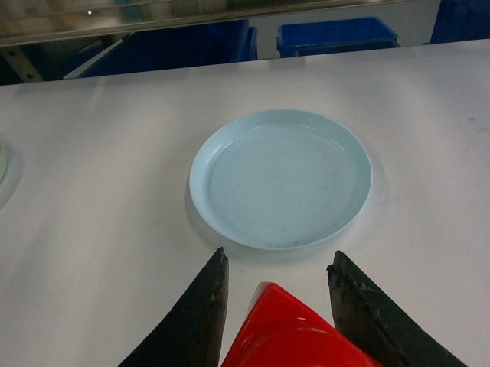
> Does the width of the blue plate at column 281, row 186 exceed 11 cm? Yes or no?
yes
> Direction in the image for moving the red block at column 287, row 332 to the blue plate at column 281, row 186? Answer up or down.
up
> Against the blue plate at column 281, row 186, is the red block at column 287, row 332 farther from or nearer to the camera? Reply farther or closer.
closer
